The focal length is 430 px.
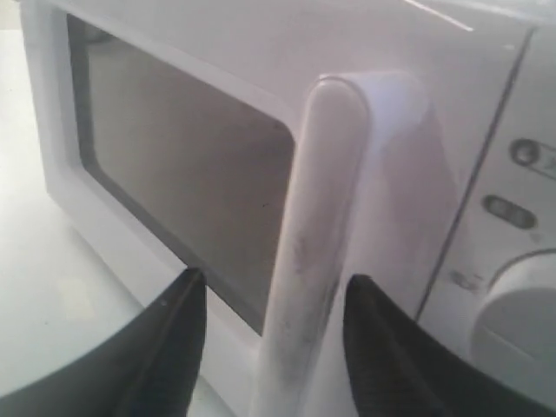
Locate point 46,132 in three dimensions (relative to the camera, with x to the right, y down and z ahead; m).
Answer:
(-0.187, -0.047, 0.350)

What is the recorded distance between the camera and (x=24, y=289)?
0.328 meters

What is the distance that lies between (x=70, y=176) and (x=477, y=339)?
1.105 feet

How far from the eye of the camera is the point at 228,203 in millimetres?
226

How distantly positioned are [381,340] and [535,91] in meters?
0.067

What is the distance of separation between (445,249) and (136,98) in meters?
0.212

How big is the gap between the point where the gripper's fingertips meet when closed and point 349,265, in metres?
0.027

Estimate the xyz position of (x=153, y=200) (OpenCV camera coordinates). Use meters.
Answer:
(-0.084, 0.007, 0.292)

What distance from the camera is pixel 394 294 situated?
0.456 ft

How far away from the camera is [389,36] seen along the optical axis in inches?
4.85

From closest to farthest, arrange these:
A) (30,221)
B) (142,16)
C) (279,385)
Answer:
(279,385) → (142,16) → (30,221)

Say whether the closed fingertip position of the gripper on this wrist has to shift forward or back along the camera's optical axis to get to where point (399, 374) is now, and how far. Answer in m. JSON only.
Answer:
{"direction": "back", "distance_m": 0.045}

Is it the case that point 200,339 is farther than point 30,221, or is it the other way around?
point 30,221

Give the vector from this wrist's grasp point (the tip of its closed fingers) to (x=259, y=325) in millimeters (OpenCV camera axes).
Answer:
(-9, 42, 115)

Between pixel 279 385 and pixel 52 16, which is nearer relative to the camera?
pixel 279 385

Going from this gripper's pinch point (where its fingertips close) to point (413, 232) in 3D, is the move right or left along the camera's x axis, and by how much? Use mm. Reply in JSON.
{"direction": "right", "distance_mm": 41}

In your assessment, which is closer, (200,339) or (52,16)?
(200,339)

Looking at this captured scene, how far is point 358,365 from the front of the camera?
0.102 m

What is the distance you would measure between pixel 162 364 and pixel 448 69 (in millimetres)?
97

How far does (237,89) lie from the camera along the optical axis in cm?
18.1

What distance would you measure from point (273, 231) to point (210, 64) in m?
0.081

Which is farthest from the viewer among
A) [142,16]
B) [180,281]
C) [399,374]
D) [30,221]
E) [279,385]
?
[30,221]

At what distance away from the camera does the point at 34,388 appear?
6.2cm

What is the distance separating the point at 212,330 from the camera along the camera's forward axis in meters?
0.250

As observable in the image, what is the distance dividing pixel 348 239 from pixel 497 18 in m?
0.066

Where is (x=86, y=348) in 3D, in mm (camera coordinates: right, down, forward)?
(-129, 107, 292)

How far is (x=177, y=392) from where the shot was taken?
0.090 meters
